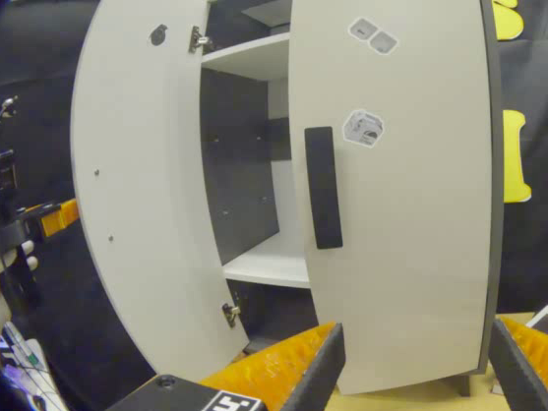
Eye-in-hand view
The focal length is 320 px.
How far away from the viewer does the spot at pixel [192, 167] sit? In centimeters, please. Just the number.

56.5

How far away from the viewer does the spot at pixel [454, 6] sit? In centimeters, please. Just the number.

26.8

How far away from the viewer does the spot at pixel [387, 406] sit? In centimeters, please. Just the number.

50.5

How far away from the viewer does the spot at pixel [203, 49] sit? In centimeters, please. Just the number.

54.0

